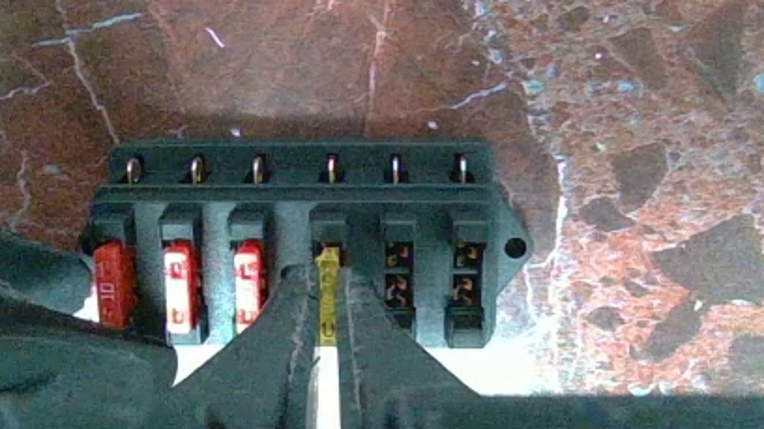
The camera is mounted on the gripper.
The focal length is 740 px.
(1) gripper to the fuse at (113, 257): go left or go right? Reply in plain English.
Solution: The answer is left.
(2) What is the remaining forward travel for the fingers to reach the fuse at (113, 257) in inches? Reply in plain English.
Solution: Around 0.5 inches to go.
